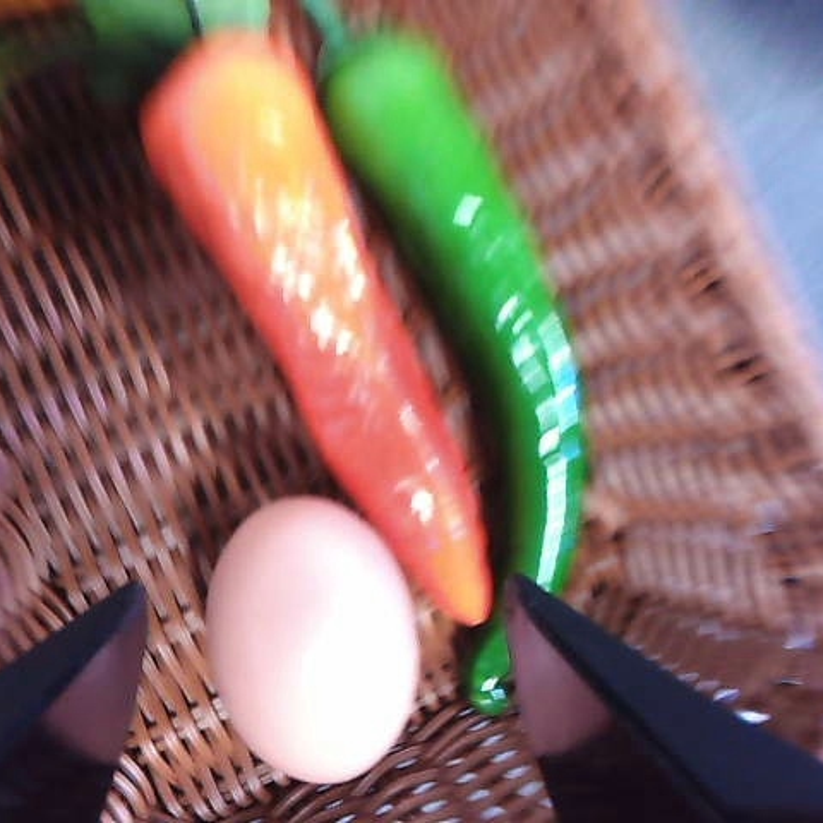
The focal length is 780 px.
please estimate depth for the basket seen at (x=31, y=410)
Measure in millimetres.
The depth is 183mm.

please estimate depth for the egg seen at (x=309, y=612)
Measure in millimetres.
The depth is 152mm.

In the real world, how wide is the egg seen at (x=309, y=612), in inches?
roughly 1.7in

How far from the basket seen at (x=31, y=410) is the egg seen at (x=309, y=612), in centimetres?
They're about 8.3cm apart.

